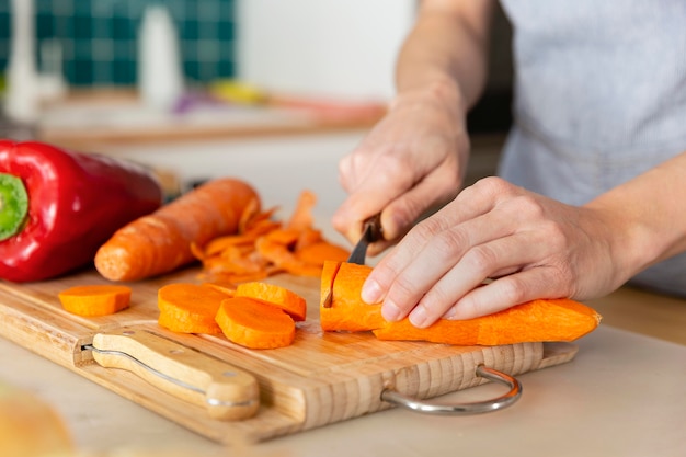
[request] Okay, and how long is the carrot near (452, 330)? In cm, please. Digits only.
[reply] 15.9
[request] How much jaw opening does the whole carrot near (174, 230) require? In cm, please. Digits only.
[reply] 4.2
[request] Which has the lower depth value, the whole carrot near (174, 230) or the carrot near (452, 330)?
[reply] carrot
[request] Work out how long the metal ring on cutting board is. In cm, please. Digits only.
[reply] 7.4
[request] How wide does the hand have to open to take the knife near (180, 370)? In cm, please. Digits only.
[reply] 2.6
